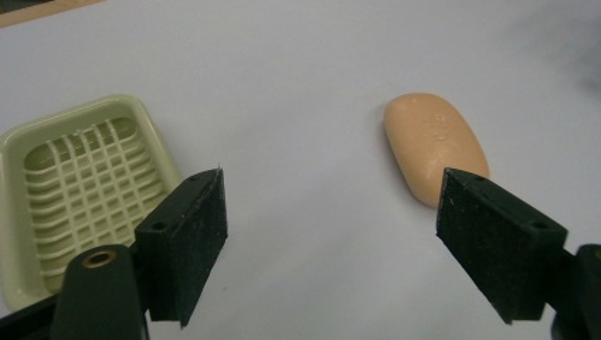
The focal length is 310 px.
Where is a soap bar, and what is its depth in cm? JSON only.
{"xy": [434, 146], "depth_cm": 19.1}
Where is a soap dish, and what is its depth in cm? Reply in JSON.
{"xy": [80, 189], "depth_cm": 17.7}
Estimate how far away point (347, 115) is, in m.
0.237
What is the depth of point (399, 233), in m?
0.185
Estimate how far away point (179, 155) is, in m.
0.212
